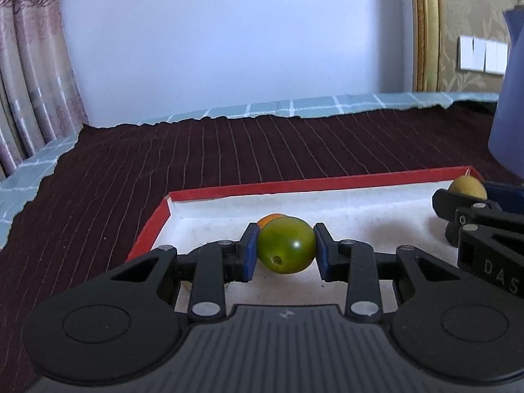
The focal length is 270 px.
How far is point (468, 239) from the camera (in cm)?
9.0
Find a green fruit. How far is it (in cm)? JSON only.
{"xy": [286, 245], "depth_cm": 12.3}
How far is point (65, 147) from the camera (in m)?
0.504
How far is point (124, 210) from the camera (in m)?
0.282
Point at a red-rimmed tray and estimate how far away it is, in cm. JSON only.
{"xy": [325, 183], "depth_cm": 24.4}
